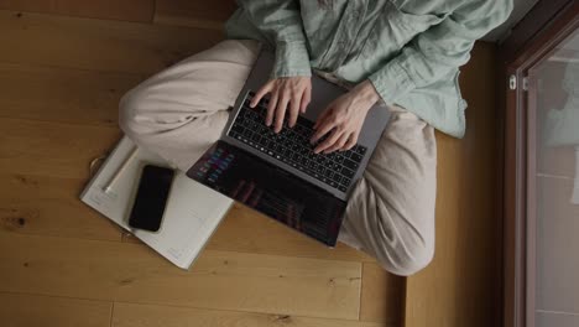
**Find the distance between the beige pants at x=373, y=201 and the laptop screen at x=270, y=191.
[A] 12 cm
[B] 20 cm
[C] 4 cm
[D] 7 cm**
[B] 20 cm

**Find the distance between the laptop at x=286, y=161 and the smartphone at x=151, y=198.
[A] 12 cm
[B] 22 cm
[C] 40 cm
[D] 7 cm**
[C] 40 cm

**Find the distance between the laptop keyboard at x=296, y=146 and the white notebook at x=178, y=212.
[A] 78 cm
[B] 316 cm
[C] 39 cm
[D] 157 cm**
[C] 39 cm

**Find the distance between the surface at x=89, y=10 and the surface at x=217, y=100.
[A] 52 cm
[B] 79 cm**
[A] 52 cm

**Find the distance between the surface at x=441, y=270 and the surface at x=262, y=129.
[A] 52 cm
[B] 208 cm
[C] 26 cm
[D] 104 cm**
[A] 52 cm

